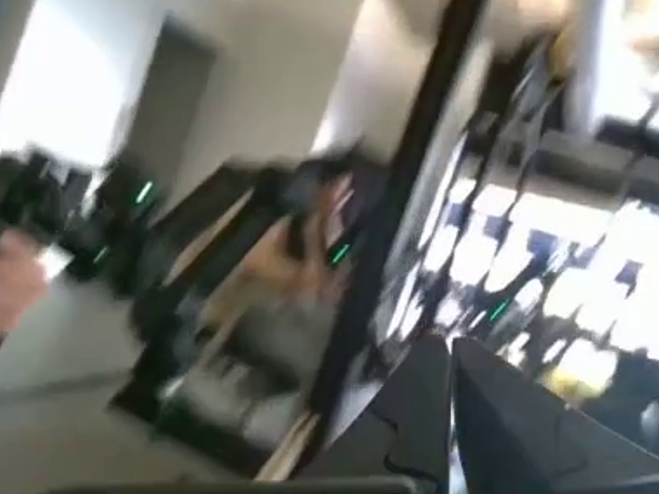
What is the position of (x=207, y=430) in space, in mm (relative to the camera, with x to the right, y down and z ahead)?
(-160, 244, 772)

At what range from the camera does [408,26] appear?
428.6 centimetres

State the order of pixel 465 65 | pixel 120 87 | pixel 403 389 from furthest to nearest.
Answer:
1. pixel 120 87
2. pixel 465 65
3. pixel 403 389

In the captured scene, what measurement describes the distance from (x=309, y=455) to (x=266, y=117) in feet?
11.895

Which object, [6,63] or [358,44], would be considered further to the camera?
[358,44]

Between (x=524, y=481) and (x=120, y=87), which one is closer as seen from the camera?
(x=524, y=481)

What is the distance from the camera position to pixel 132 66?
137.01 inches

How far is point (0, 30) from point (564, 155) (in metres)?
3.473

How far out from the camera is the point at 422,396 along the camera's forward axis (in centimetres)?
7.7

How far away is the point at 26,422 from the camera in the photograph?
2.415m

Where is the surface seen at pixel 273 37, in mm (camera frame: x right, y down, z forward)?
(-377, -1451, 4062)

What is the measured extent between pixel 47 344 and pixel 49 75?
4.468 ft

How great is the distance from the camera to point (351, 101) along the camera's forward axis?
13.472 feet

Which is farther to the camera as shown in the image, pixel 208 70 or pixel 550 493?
pixel 208 70

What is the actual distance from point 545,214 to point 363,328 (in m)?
3.671

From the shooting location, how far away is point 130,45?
3.418 metres

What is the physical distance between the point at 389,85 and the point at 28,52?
241.5 cm

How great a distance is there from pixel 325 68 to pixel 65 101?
1607mm

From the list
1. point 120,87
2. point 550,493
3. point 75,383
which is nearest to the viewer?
point 550,493

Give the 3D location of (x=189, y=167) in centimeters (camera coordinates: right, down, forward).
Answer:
(-97.0, -56.1, 421.0)

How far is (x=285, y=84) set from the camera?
403.6 centimetres

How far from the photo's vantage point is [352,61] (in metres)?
3.983

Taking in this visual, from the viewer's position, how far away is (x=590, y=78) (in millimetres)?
3307
